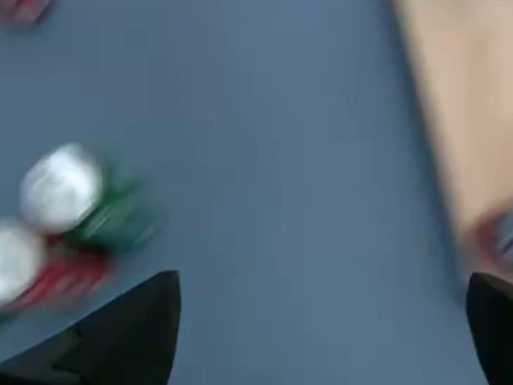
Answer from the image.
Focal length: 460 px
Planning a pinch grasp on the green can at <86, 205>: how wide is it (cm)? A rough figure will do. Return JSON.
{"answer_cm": 6}
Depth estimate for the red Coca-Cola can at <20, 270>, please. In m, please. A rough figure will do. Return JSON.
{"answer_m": 0.31}
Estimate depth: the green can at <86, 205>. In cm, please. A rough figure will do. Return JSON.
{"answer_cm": 31}
